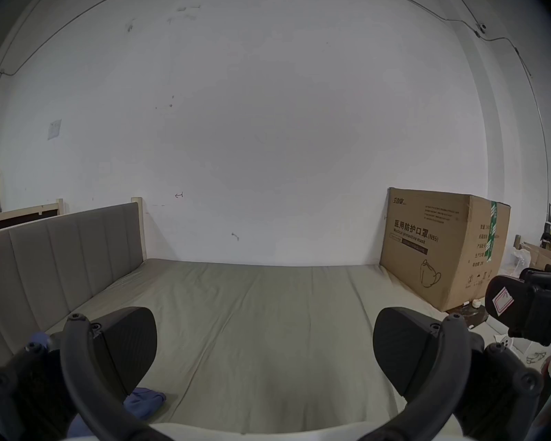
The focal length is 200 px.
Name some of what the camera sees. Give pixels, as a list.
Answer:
- crumpled blue cloth (144, 399)

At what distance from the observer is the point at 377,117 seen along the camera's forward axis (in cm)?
100.8

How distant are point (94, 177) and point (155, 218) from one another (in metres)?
0.62

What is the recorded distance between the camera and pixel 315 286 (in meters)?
0.88

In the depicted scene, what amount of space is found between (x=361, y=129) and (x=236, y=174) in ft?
2.59

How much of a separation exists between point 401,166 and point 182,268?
1.47 metres

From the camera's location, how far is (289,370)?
1.337ft

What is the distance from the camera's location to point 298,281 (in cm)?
92.8

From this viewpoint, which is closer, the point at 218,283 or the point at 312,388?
the point at 312,388

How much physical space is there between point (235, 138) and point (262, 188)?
318 mm

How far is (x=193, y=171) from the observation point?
1.02m

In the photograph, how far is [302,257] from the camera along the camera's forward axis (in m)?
1.14

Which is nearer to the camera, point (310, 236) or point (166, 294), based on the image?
point (166, 294)

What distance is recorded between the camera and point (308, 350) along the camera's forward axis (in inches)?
18.97

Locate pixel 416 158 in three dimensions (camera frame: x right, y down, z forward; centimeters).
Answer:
(95.9, -41.4, 107.1)

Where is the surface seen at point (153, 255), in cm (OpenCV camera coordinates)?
(-78.1, 22.9, 108.3)

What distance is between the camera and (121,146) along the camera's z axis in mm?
945

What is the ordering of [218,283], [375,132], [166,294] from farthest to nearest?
[375,132]
[218,283]
[166,294]
